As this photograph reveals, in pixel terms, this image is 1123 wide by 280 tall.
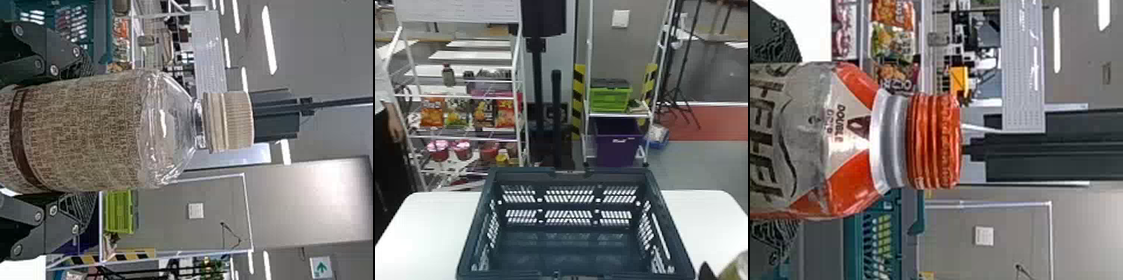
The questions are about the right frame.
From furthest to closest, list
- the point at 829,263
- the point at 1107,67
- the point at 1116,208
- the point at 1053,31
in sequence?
1. the point at 1053,31
2. the point at 1107,67
3. the point at 1116,208
4. the point at 829,263

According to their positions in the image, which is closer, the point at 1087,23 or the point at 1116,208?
the point at 1116,208

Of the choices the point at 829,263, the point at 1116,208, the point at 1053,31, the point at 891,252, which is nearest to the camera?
the point at 829,263

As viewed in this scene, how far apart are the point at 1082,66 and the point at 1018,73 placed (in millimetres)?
3459

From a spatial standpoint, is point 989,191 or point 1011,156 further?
point 989,191

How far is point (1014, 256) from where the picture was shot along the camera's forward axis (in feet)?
7.218

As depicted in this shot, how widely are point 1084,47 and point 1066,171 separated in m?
3.613

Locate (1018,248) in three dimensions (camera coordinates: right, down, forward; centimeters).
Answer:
(56.3, 74.8, 219.8)

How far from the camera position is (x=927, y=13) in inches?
57.25

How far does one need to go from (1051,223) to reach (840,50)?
5.368 feet

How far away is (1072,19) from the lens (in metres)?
5.018

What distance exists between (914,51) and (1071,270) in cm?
175.0

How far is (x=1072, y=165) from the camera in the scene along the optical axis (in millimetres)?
1500

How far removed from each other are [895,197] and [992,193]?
1775 millimetres

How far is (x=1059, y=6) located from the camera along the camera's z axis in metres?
5.718

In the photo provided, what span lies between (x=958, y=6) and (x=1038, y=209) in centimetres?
711.4

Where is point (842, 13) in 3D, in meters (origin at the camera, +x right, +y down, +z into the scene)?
(-0.483, -0.646, 1.590)

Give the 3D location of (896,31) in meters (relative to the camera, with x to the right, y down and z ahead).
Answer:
(-0.201, -0.538, 1.555)

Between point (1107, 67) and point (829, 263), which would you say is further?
point (1107, 67)

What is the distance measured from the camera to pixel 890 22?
153.2 centimetres

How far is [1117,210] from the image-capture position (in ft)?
6.917

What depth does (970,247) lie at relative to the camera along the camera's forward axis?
7.353 ft

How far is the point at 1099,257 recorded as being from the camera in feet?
6.949
